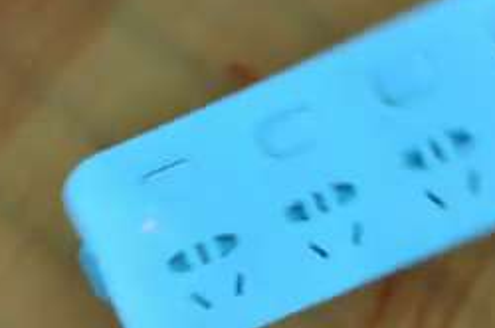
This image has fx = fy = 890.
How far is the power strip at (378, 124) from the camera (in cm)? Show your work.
Physical span ≈ 7.6 cm
Endpoints: (342, 44), (436, 253)
Apparent span = √((436 - 342)² + (253 - 44)²) = 229 px
Distance = focal length × physical span / apparent span = 890 × 7.6 / 229 = 29.5 cm
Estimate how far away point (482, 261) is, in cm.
32.7
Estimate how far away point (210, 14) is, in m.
0.314
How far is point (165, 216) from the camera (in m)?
0.290
